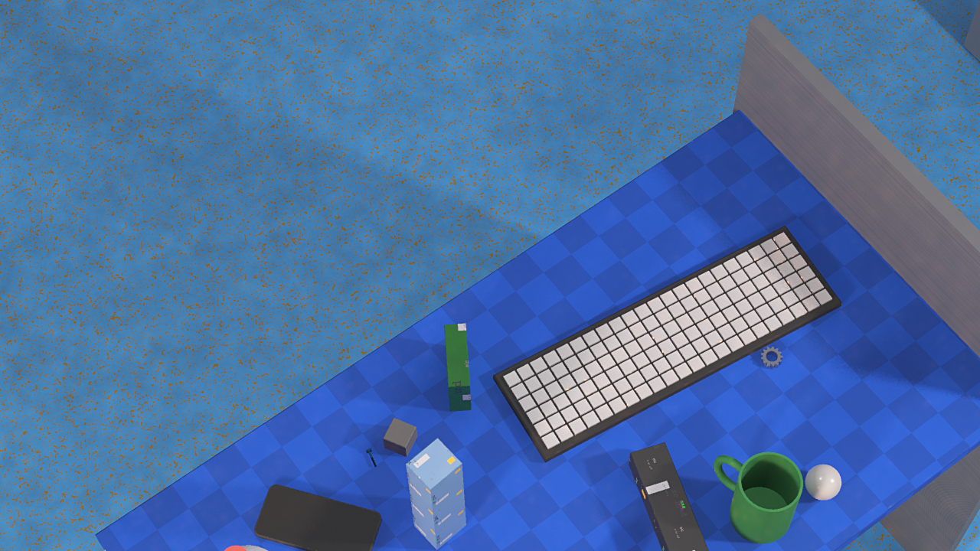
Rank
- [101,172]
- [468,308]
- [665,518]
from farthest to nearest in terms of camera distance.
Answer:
[101,172]
[468,308]
[665,518]

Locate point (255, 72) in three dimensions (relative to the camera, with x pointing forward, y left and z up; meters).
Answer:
(3.344, 0.416, 0.360)

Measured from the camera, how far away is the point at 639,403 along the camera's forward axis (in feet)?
7.62

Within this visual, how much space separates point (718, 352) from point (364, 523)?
48.8cm

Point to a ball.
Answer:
[823, 482]

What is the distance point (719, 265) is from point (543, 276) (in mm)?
225

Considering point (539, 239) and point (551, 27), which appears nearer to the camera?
point (539, 239)

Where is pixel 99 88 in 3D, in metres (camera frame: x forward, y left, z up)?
(3.332, 0.689, 0.330)

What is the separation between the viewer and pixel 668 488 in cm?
224.5

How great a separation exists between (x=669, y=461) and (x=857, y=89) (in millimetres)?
1259

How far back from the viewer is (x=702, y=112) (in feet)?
10.80

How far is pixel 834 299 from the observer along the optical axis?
2.39 meters

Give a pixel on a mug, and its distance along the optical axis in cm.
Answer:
[765, 491], 227.7 cm

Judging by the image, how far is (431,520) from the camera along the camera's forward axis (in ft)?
7.13

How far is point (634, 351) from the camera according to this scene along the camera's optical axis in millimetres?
2354

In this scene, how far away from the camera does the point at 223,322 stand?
122.40 inches

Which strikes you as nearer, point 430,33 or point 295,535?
point 295,535

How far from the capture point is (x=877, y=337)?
2378 mm

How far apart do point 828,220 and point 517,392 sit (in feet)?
1.57
